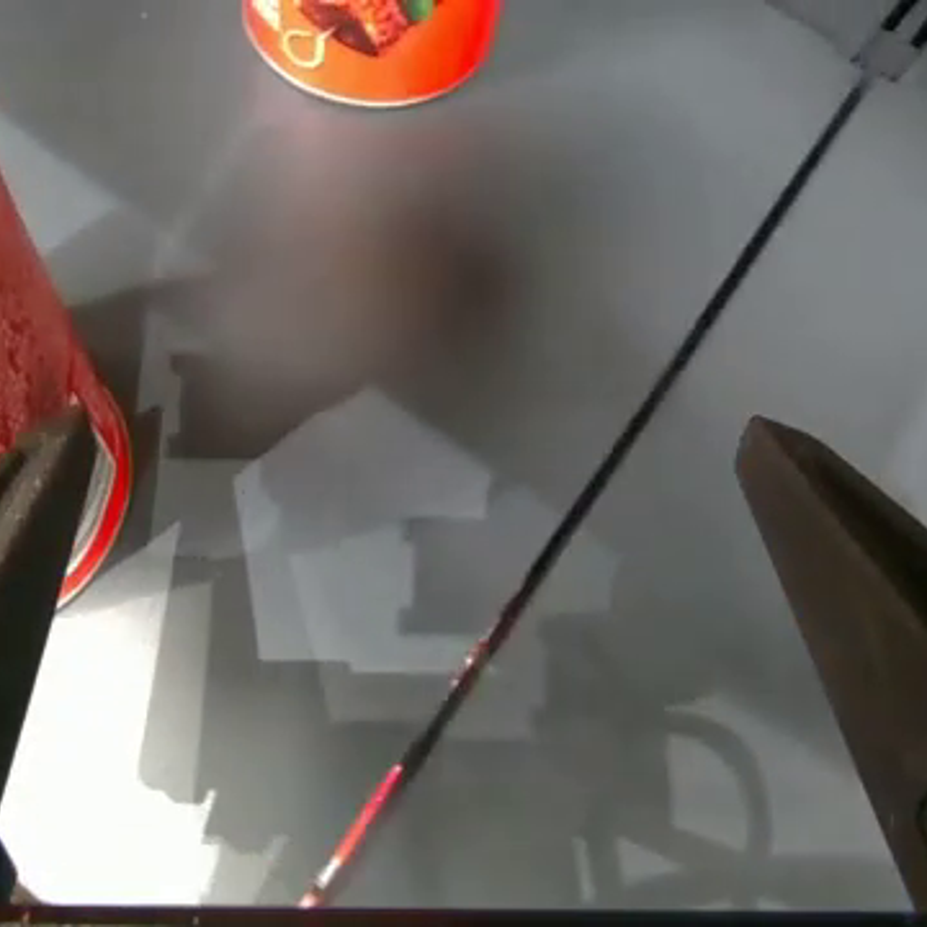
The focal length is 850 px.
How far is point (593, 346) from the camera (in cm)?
20.8
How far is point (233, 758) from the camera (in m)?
0.17
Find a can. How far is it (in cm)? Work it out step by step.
Position in the image: (374, 52)
Opposite edges: (261, 54), (485, 54)
Size in the image = 485 − 261 = 224 px
True size ≈ 5.9 cm
Distance from the camera = focal length × true size / size in the image = 850 × 5.9 / 224 = 22.4 cm
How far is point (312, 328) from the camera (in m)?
0.20
